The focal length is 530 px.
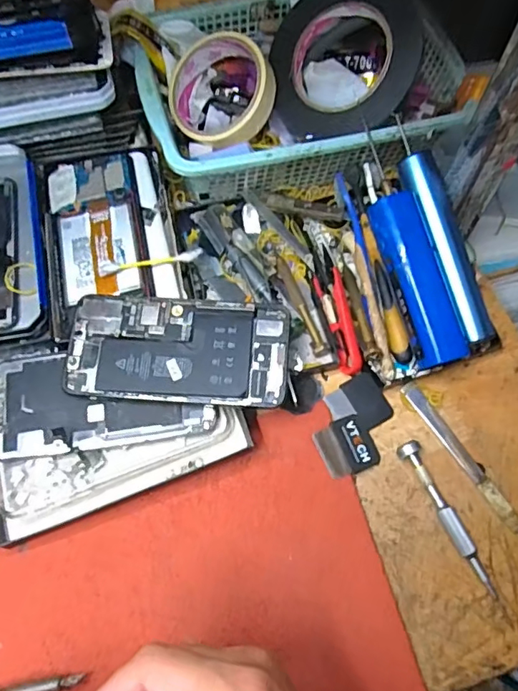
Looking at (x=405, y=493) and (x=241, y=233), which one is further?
(x=241, y=233)

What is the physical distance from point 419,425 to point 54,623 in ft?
0.917

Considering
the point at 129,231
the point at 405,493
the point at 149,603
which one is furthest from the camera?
the point at 129,231

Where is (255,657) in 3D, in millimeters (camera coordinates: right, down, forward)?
(-1, 142, 241)

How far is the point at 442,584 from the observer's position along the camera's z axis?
1.140ft

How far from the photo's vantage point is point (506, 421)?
0.397 metres

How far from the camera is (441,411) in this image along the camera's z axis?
397 mm

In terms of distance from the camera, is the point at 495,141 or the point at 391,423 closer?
the point at 495,141

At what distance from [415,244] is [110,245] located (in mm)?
234

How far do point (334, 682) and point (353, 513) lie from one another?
0.328ft

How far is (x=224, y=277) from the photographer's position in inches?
17.42

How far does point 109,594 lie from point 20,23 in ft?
1.316

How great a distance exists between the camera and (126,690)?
8.84 inches

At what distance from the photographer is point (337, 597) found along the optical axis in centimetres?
33.7

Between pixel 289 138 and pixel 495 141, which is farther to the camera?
pixel 289 138

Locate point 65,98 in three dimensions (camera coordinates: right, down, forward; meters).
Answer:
(-0.156, -0.200, 0.427)

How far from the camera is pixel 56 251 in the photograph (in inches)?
16.49

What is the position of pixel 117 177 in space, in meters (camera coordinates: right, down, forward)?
(-0.117, -0.139, 0.439)

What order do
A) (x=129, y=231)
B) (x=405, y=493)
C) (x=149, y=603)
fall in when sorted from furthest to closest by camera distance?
(x=129, y=231) → (x=405, y=493) → (x=149, y=603)

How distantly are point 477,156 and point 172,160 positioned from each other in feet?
0.733

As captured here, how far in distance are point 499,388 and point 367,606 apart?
0.190 m

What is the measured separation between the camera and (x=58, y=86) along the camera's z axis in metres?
0.421

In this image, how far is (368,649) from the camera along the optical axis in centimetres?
32.4
